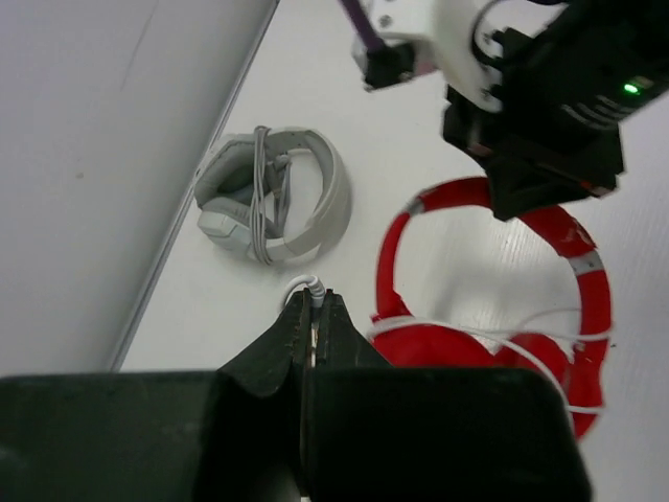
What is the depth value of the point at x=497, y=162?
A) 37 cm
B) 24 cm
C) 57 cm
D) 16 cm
B) 24 cm
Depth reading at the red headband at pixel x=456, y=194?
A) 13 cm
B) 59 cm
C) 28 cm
C) 28 cm
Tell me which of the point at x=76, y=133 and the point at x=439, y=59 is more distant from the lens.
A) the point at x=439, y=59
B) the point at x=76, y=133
B) the point at x=76, y=133
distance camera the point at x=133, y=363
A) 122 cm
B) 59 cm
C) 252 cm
B) 59 cm
